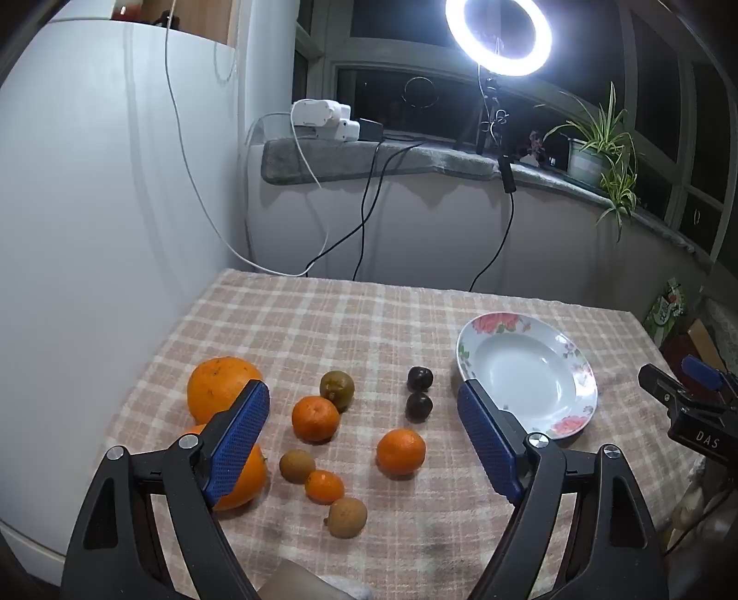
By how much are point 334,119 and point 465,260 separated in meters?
0.370

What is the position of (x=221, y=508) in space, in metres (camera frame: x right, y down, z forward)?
(-0.099, 0.139, 0.142)

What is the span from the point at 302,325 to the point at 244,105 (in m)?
0.414

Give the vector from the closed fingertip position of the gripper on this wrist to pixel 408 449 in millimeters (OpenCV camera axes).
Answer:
(33, 68, 55)

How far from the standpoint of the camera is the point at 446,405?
0.257 m

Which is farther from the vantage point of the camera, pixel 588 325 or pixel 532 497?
pixel 588 325

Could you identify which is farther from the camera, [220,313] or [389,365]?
[220,313]

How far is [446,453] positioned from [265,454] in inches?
5.99

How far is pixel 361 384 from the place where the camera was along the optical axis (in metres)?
0.274

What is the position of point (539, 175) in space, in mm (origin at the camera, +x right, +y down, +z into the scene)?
(342, -255, 430)

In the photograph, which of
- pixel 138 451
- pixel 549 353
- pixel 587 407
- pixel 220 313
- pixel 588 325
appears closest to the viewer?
pixel 138 451

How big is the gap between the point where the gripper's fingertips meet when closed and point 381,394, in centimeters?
14.5

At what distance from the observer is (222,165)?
390 millimetres

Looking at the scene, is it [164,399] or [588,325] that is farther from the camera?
[588,325]

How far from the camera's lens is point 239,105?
38.0cm

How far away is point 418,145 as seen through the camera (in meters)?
0.442

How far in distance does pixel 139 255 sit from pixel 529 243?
66.5cm

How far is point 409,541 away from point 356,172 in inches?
19.96

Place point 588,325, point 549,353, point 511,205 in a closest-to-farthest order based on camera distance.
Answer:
1. point 549,353
2. point 588,325
3. point 511,205

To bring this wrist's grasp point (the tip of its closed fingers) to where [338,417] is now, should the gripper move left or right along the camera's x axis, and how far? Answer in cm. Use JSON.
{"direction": "left", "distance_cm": 2.1}

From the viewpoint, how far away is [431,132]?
42.10 inches

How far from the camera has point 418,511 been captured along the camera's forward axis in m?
0.171

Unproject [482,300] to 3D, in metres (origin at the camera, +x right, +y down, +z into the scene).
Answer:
(0.180, -0.010, 0.406)

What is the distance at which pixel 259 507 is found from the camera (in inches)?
6.41

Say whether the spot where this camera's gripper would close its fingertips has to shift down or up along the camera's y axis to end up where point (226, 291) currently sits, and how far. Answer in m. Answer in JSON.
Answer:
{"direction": "up", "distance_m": 0.057}

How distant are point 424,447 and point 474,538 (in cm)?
8.9

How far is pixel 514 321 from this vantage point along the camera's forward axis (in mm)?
322
